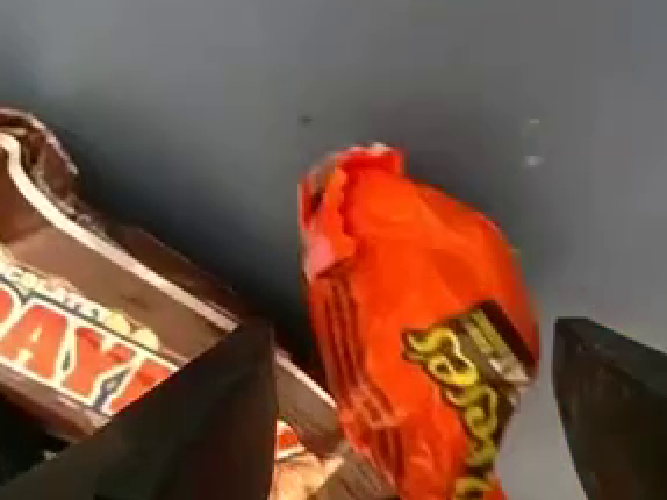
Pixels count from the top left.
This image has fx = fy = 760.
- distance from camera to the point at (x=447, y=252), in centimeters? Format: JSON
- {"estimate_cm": 9.0}
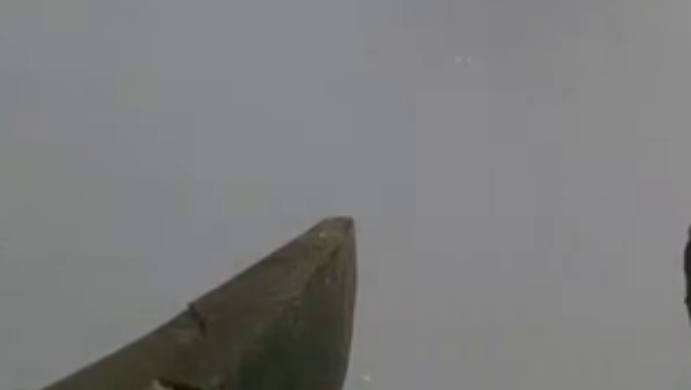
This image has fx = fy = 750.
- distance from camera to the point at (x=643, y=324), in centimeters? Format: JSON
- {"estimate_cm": 21.6}
